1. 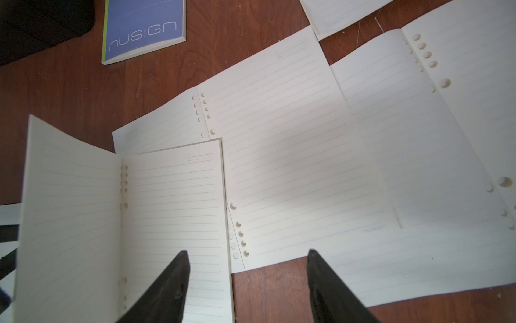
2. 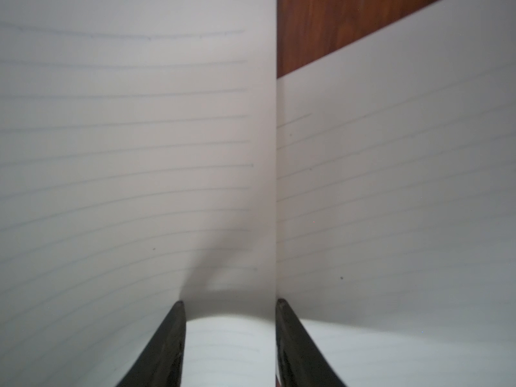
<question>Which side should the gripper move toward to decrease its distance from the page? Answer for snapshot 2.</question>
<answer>right</answer>
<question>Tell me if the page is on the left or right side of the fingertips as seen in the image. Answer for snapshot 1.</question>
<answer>left</answer>
